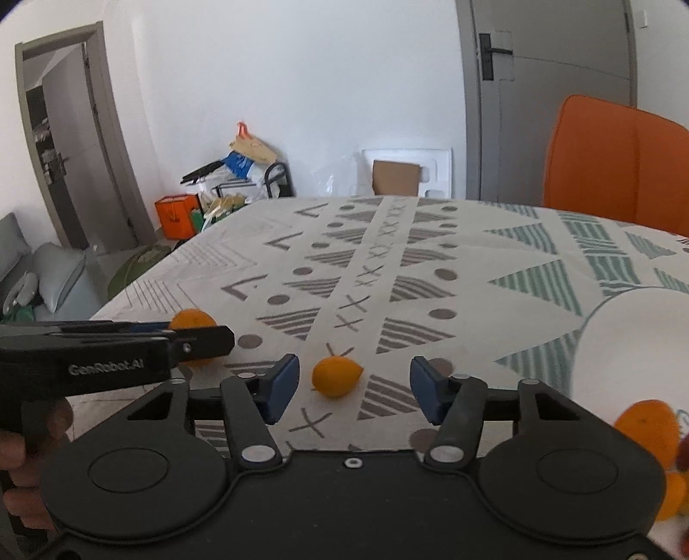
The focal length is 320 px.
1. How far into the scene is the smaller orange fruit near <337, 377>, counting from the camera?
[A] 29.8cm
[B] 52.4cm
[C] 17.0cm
C
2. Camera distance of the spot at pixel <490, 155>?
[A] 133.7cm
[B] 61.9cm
A
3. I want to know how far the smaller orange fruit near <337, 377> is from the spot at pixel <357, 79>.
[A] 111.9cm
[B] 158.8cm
B
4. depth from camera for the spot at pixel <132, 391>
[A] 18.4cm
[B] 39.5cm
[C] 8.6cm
A
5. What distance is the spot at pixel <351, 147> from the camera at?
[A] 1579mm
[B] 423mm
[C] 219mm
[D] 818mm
A
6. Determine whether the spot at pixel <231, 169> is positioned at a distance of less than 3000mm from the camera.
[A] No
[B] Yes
B
